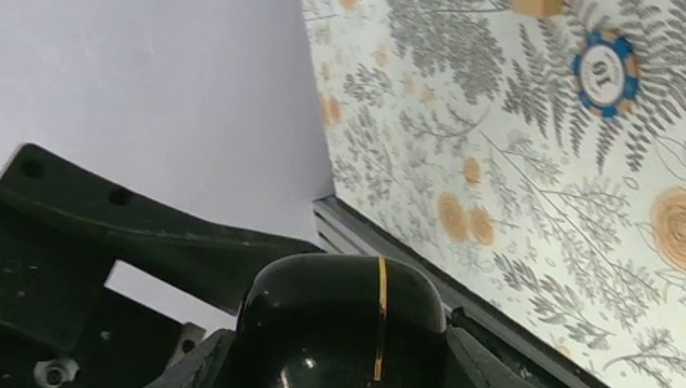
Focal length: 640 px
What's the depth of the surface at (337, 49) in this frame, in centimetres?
60.8
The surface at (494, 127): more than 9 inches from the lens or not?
yes
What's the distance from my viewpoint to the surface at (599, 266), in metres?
0.341
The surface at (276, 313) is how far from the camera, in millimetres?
124
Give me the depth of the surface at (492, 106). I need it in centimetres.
39.7
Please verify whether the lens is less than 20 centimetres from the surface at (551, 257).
no
